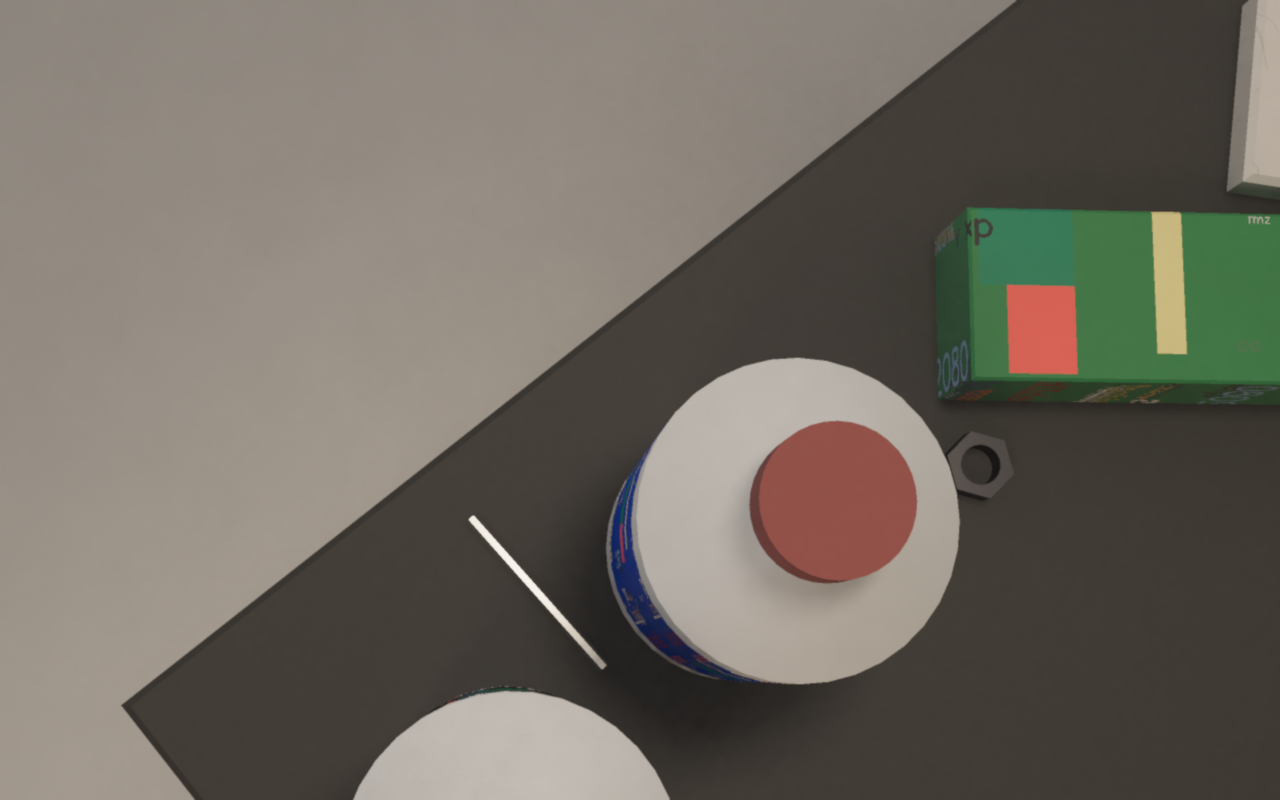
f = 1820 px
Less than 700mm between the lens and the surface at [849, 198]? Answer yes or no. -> Yes
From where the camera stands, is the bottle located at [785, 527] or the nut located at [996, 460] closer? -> bottle
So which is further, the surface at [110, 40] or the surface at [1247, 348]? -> surface at [110, 40]
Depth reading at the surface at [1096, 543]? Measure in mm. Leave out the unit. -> 490
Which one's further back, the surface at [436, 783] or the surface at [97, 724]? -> surface at [97, 724]
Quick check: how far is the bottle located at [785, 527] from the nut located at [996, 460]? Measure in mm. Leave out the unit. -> 162
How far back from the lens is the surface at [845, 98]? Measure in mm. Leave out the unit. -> 1452
